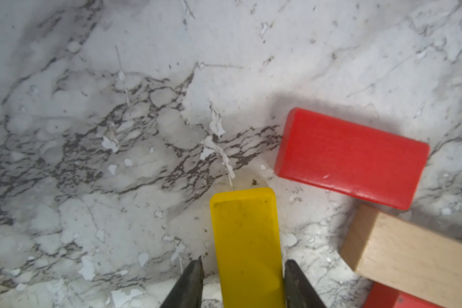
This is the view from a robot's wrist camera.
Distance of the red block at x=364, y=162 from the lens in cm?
Approx. 8.6 centimetres.

